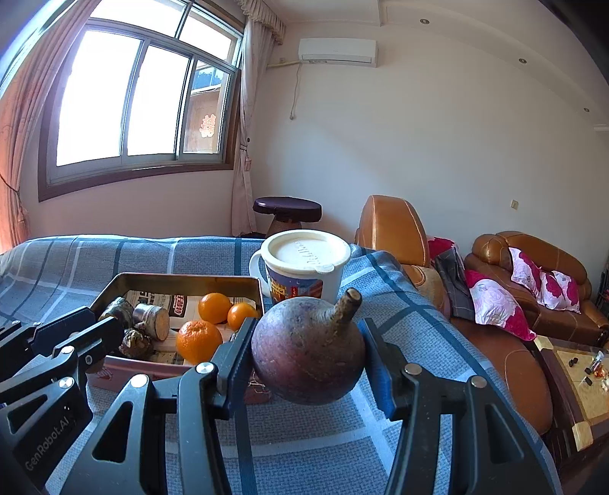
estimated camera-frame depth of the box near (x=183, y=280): 26.9 cm.
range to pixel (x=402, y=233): 104.8 cm.
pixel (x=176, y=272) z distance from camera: 30.3 cm.
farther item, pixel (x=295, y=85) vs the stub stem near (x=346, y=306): Pixel (x=295, y=85).
